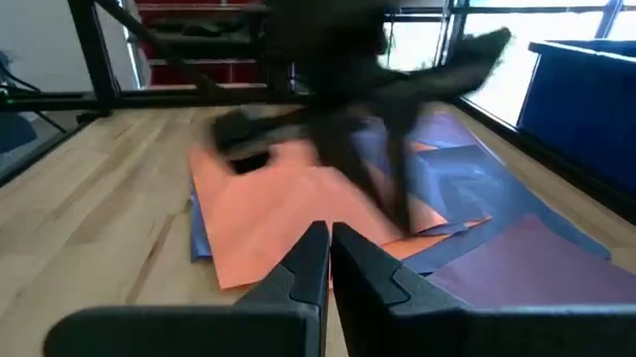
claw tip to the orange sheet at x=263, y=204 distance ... 0.290m
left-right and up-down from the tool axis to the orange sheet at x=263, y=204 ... 0.053m to the left; 0.109m down
